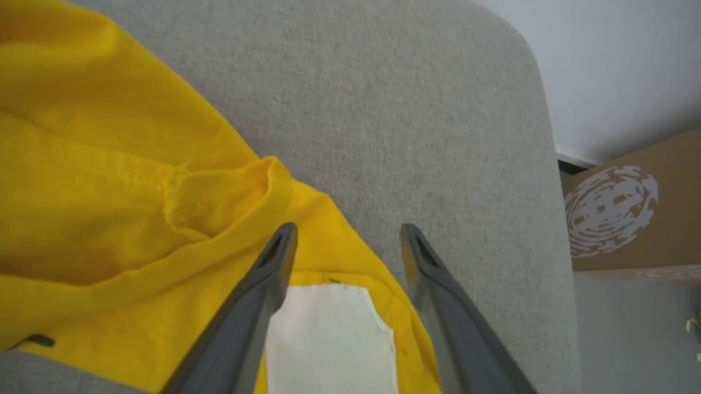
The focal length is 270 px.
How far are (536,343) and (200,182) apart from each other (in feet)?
0.720

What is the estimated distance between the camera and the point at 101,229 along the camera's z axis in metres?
0.107

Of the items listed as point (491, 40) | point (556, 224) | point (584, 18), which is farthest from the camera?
point (584, 18)

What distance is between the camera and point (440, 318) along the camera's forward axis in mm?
71

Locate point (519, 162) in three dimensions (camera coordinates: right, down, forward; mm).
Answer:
(140, -27, 217)

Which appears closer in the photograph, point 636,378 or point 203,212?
point 203,212

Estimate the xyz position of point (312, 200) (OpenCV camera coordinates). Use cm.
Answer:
(-1.7, 0.2, 13.1)

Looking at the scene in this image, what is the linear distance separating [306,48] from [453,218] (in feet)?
0.502

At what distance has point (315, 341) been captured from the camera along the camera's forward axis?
132 mm

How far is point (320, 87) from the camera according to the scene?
0.589ft

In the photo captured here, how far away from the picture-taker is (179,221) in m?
0.117

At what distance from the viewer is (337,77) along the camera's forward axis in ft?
0.612

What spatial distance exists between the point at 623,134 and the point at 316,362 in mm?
765

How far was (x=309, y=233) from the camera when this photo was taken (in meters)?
0.135

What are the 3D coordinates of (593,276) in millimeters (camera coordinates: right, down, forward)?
(614, 202, 651)

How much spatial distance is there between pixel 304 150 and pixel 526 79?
0.801ft

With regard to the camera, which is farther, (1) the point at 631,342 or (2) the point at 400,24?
(1) the point at 631,342

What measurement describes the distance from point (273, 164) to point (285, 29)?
120 mm

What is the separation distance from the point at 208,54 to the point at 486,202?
8.12 inches

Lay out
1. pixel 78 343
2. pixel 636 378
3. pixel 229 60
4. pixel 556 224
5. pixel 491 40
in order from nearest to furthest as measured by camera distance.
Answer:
pixel 78 343, pixel 229 60, pixel 556 224, pixel 491 40, pixel 636 378

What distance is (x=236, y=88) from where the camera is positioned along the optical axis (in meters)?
0.161

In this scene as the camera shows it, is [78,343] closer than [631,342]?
Yes

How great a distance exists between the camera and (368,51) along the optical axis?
0.205m
